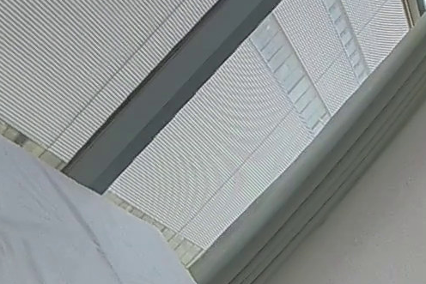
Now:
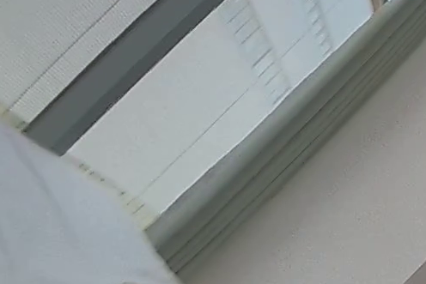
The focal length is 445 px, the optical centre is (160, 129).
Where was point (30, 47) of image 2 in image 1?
[64, 87]
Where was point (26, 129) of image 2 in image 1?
[64, 168]
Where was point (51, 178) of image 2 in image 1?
[91, 216]
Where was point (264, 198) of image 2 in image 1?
[311, 228]
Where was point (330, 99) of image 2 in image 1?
[372, 120]
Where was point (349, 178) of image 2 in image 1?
[398, 201]
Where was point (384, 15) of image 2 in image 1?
[421, 29]
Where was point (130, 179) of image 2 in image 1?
[171, 215]
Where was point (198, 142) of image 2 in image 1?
[240, 174]
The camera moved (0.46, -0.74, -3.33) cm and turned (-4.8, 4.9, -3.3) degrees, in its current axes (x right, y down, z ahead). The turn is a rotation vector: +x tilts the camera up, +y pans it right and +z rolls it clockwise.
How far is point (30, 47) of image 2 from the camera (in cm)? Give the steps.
Same point in image 1: (64, 87)
Lens distortion: small
With the camera's turn undone = (64, 87) rotated by (4.8, -4.9, 3.3) degrees = (26, 41)
Disparity in y = 41 - 47 = -6 px, too small to triangulate
Depth ≈ 139.6 cm
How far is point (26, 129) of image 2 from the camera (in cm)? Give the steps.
Same point in image 1: (64, 168)
Lens distortion: small
With the camera's turn undone = (64, 168) rotated by (4.8, -4.9, 3.3) degrees = (23, 124)
Disparity in y = 124 - 129 = -5 px, too small to triangulate
Depth ≈ 155.2 cm
